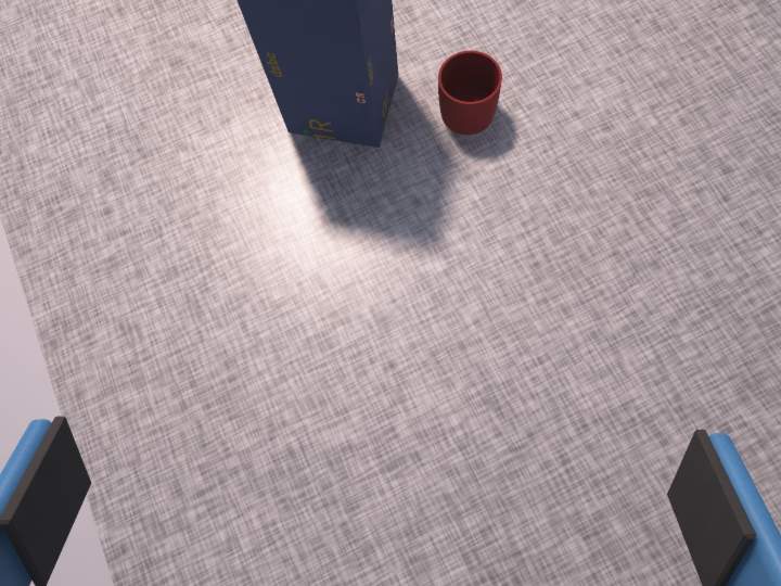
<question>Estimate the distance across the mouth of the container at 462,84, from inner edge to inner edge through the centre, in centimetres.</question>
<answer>2.9 cm</answer>
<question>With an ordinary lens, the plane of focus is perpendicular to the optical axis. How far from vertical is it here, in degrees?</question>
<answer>71 degrees</answer>
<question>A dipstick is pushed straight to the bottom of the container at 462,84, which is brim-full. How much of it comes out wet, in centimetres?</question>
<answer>2.5 cm</answer>
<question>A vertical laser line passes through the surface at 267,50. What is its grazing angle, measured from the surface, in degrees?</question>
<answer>0 degrees</answer>
